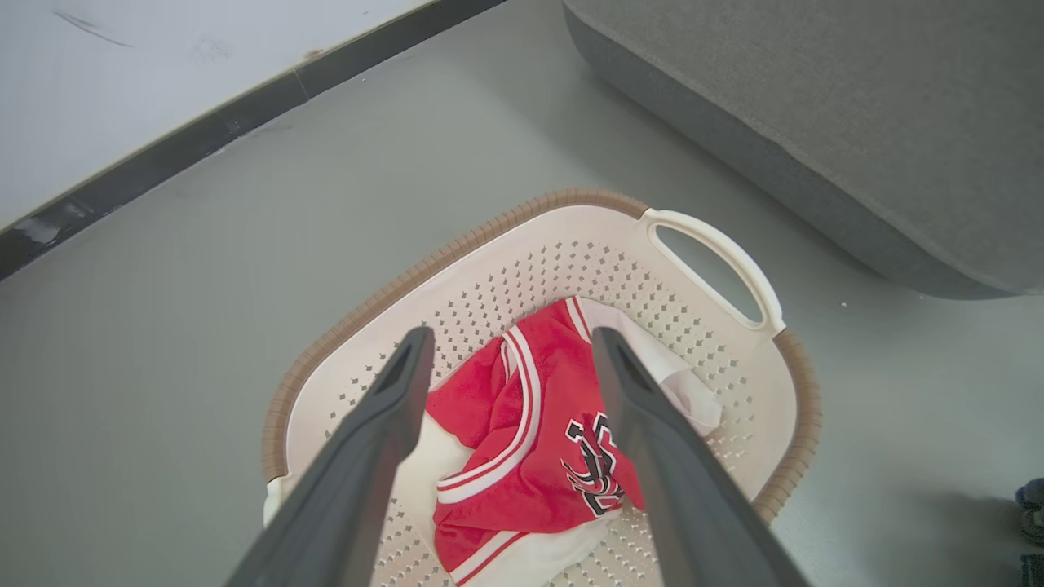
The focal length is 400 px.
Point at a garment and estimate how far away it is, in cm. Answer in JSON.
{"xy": [527, 506], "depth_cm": 30.9}
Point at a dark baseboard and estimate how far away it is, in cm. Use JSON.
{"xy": [95, 198], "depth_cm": 49.1}
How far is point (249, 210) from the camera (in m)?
0.508
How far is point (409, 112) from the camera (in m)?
0.585
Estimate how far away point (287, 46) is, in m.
0.530
